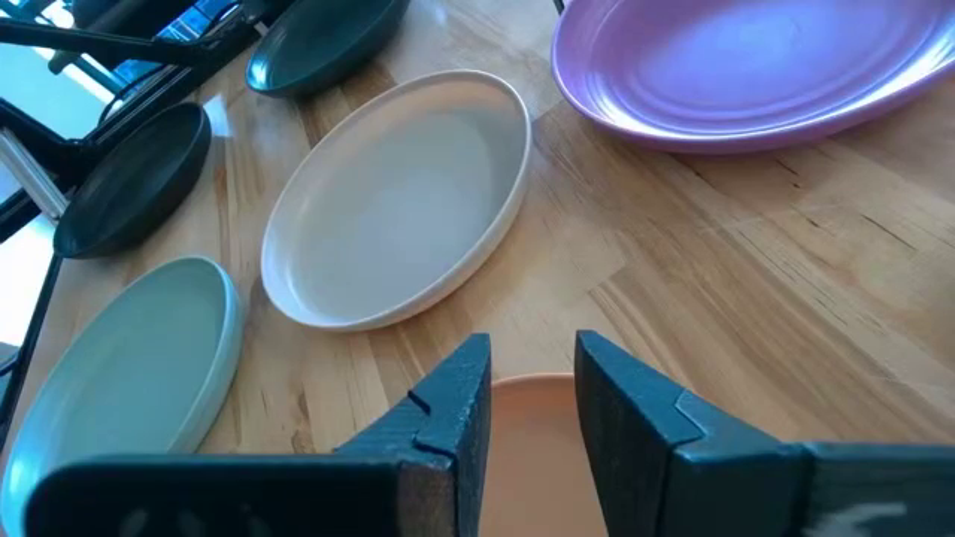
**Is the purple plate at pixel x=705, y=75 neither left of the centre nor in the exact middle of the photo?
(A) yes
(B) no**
(A) yes

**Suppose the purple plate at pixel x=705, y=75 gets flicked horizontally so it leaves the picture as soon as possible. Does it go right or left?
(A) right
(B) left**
(A) right

